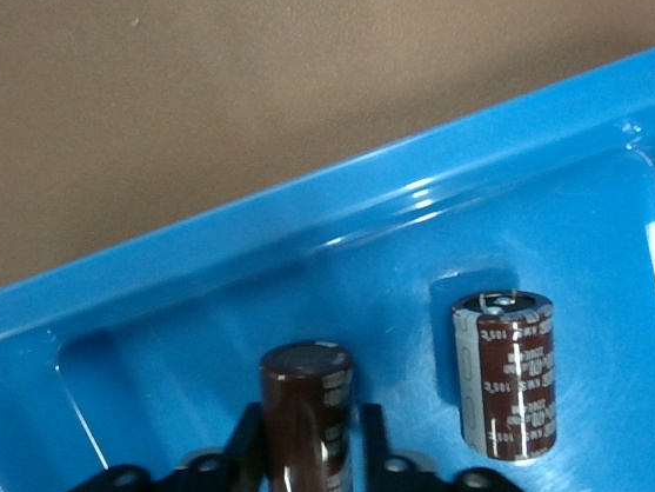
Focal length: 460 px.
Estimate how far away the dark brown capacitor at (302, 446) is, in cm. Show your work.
Real span: about 2.5 cm
Edge pixels: (266, 446), (348, 446)
Apparent span = 348 - 266 = 82 px
Distance = focal length * real span / apparent span = 460 * 2.5 / 82 = 14.0 cm
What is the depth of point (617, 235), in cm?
14.9
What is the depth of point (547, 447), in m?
0.14
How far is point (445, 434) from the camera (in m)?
0.16
